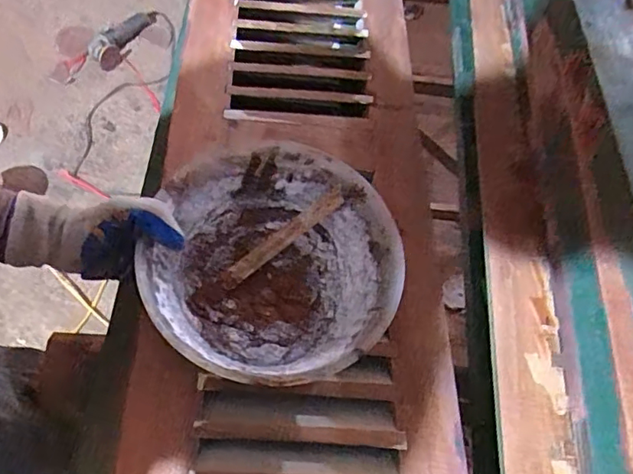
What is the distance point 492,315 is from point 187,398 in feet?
1.09

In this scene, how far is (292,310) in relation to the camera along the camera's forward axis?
19.61 inches

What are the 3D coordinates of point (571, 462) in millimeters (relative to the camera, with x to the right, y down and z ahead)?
(229, 206, 524)

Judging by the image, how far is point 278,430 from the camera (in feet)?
1.52

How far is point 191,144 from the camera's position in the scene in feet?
2.04

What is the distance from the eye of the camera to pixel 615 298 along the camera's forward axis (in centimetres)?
39.5

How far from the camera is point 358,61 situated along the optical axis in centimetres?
70.7

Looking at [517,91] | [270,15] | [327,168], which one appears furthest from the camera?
[517,91]

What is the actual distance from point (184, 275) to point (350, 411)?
0.19 metres

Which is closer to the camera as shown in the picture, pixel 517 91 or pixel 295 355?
pixel 295 355

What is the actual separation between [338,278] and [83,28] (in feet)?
5.26

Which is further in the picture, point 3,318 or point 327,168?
point 3,318

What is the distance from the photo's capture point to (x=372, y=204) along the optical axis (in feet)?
1.62

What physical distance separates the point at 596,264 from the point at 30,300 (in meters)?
1.29

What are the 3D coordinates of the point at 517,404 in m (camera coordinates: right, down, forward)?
(0.190, 0.160, 0.548)

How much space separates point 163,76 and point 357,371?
1.50 m

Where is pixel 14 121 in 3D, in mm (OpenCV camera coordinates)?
(-904, -347, 1591)

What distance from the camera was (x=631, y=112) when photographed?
1.499 ft

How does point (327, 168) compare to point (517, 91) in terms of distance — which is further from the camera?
point (517, 91)

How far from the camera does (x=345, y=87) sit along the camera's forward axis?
687 mm

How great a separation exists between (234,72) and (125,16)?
1.42m

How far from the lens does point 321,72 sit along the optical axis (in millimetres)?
696

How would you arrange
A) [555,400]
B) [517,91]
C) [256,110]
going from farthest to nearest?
[517,91], [256,110], [555,400]
